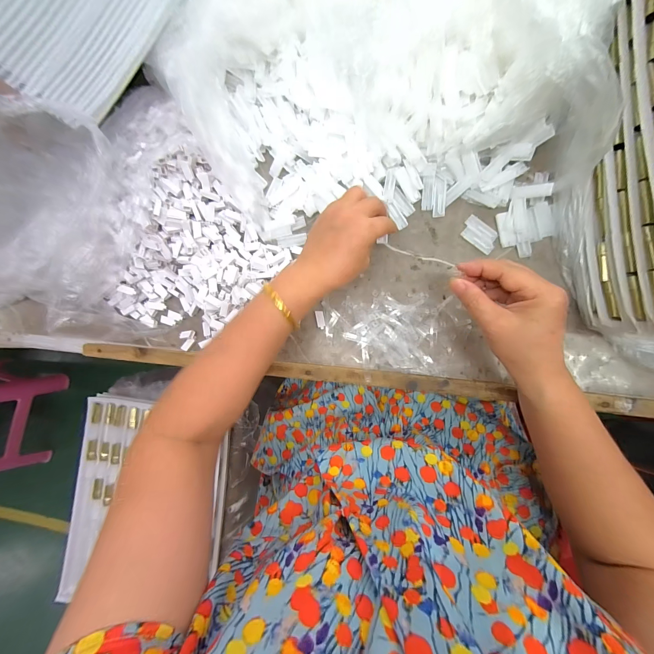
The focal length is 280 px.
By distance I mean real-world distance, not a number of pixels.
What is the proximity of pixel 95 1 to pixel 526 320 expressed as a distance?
0.539 metres

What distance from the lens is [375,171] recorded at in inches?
14.26

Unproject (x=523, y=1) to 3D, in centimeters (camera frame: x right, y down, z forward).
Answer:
(16.7, -27.7, 24.1)

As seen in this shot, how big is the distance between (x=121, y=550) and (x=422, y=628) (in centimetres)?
18.9

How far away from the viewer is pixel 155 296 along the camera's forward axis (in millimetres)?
406

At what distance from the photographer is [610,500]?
0.800 ft

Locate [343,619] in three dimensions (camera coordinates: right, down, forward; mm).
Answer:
(10, 173, 167)

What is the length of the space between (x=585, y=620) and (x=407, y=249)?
34.2 centimetres

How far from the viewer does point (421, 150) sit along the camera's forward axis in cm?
34.1

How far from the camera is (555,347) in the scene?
0.775 feet

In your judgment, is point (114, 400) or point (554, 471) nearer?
point (554, 471)

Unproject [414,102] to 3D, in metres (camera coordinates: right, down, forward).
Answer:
(0.101, -0.258, 0.326)

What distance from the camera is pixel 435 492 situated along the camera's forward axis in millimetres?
255

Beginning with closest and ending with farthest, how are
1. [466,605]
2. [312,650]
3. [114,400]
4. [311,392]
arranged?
[312,650] < [466,605] < [311,392] < [114,400]

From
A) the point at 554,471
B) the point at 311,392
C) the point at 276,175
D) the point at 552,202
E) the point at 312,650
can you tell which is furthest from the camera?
the point at 311,392

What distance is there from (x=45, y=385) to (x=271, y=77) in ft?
4.838

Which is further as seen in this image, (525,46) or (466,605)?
(525,46)

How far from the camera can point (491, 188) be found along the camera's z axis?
0.343 metres

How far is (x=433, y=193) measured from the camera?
356 millimetres

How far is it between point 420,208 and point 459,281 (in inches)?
5.76

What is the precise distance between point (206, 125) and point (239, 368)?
0.278 metres

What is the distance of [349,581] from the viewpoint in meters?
0.184
